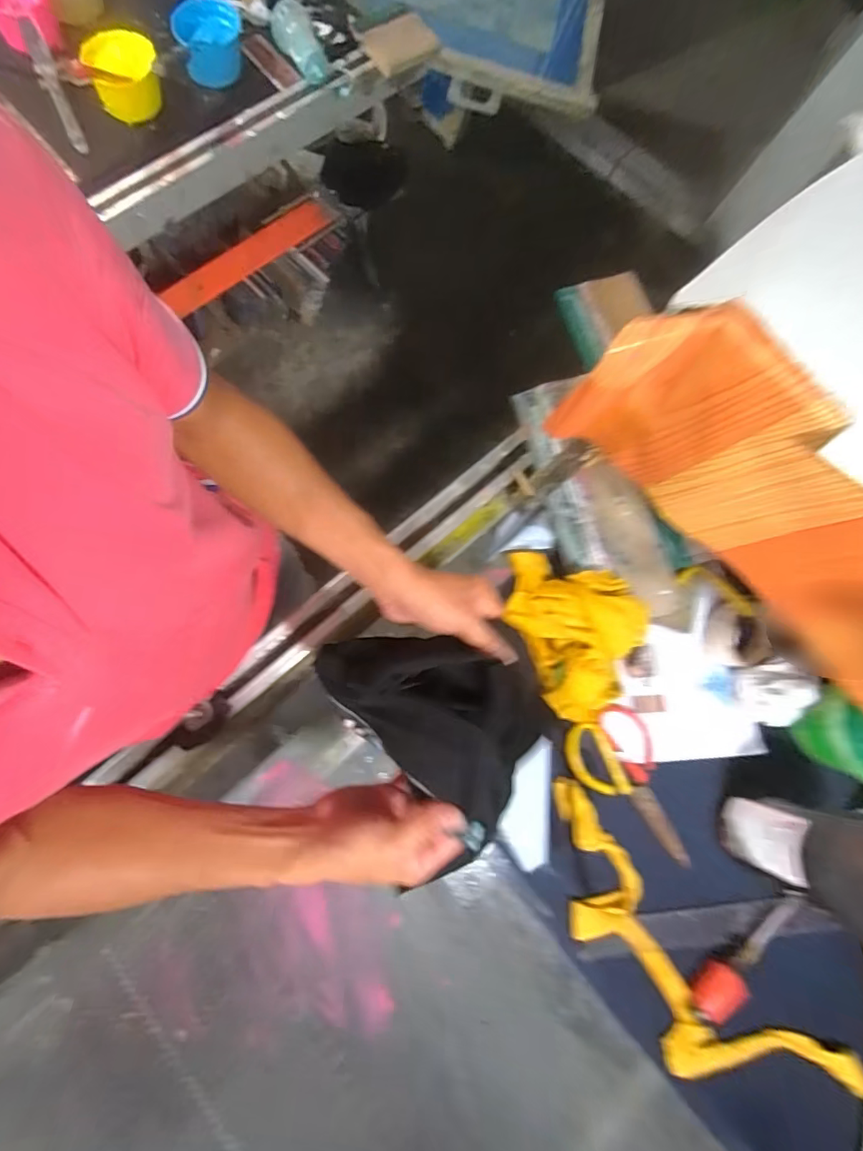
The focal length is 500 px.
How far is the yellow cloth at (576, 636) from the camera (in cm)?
62.5
